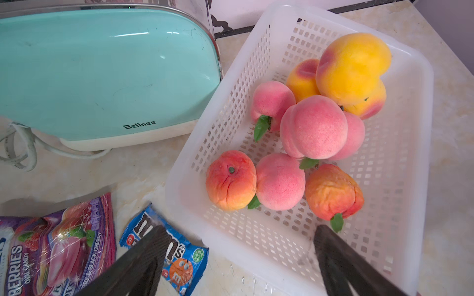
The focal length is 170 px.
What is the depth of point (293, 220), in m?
0.257
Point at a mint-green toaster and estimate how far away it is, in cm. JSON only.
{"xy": [111, 75], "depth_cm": 15.4}
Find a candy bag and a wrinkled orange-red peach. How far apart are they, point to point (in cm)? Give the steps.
Candy bag: at (58, 249), depth ≈ 21.0 cm
Wrinkled orange-red peach: at (231, 175), depth ≈ 19.8 cm
Difference across the image ≈ 23.8 cm
Depth difference = 21.0 - 19.8 = 1.2 cm
Straight-line distance = sqrt(difference across the image^2 + depth difference^2) = sqrt(23.8^2 + 1.2^2) = 23.8 cm
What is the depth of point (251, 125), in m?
0.293
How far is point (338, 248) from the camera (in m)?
0.075
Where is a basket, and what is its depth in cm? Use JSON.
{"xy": [264, 238], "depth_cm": 20.1}
